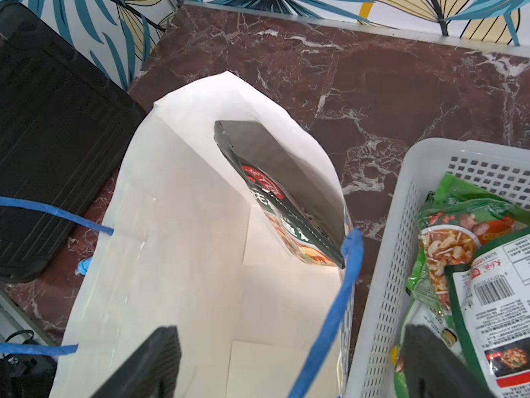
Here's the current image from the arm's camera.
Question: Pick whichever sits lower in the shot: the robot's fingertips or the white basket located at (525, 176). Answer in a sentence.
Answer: The robot's fingertips are lower in the shot.

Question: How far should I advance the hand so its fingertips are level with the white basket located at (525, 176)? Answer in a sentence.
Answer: Measured along the approach axis, the fingertips are short of the white basket located at (525, 176) by 9.5 in.

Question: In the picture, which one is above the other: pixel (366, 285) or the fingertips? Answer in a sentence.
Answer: In the picture, pixel (366, 285) is above the fingertips.

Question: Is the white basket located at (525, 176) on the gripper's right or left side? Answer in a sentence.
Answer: Measured against the claw, the white basket located at (525, 176) lies right.

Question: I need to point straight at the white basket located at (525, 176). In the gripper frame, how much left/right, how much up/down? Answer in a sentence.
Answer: The sideways and vertical offset from the gripper's axis to the white basket located at (525, 176) is 10.4 in right and 3.0 in down.

